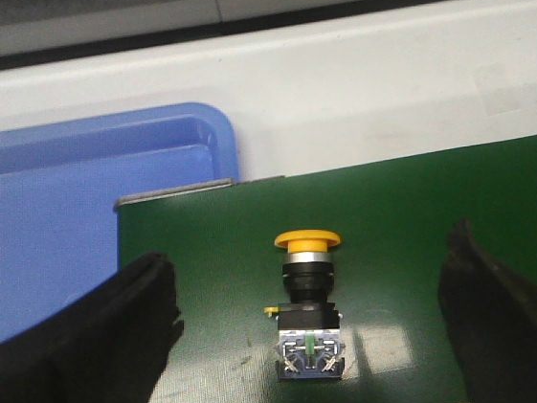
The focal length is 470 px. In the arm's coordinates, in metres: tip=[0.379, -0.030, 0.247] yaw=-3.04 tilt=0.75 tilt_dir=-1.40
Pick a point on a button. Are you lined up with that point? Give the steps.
Button: pixel (306, 302)
Going straight down, the gripper lands at: (312, 341)
Gap right in the image: about -0.003 m
Gap up in the image: about 0.019 m
Image right, in the arm's axes = (cos(yaw), sin(yaw)) = (cos(-3.04), sin(-3.04)) = (-0.995, -0.101)
Image up, in the arm's axes = (-sin(yaw), cos(yaw)) = (0.101, -0.995)
Move = gap right * image right + gap up * image up = -0.003 * (-0.995, -0.101) + 0.019 * (0.101, -0.995) = (0.005, -0.019) m
Target = tip + move = (0.379, -0.030) + (0.005, -0.019) = (0.384, -0.049) m
Distance to move = sqrt(0.005^2 + (-0.019)^2) = 0.01965 m
Lined up (within 0.02 m)? 0.01965 < 0.02, so yes
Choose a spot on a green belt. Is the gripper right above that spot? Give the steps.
Green belt: pixel (479, 212)
Going straight down, the gripper lands at: (312, 341)
Gap right in the image: about 0.099 m
Gap up in the image: about 0.076 m
Image right, in the arm's axes = (cos(yaw), sin(yaw)) = (cos(-3.04), sin(-3.04)) = (-0.995, -0.101)
Image up, in the arm's axes = (-sin(yaw), cos(yaw)) = (0.101, -0.995)
Move = gap right * image right + gap up * image up = 0.099 * (-0.995, -0.101) + 0.076 * (0.101, -0.995) = (-0.091, -0.086) m
Target = tip + move = (0.379, -0.030) + (-0.091, -0.086) = (0.288, -0.116) m
Distance to move = sqrt((-0.091)^2 + (-0.086)^2) = 0.125 m
Lined up (within 0.02 m)? 0.125 >= 0.02, so no
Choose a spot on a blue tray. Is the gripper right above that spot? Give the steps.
Blue tray: pixel (106, 222)
Going straight down, the gripper lands at: (312, 341)
Gap right in the image: about -0.158 m
Gap up in the image: about 0.085 m
Image right, in the arm's axes = (cos(yaw), sin(yaw)) = (cos(-3.04), sin(-3.04)) = (-0.995, -0.101)
Image up, in the arm's axes = (-sin(yaw), cos(yaw)) = (0.101, -0.995)
Move = gap right * image right + gap up * image up = -0.158 * (-0.995, -0.101) + 0.085 * (0.101, -0.995) = (0.166, -0.069) m
Target = tip + move = (0.379, -0.030) + (0.166, -0.069) = (0.545, -0.099) m
Distance to move = sqrt(0.166^2 + (-0.069)^2) = 0.180 m
Lined up (within 0.02 m)? 0.180 >= 0.02, so no
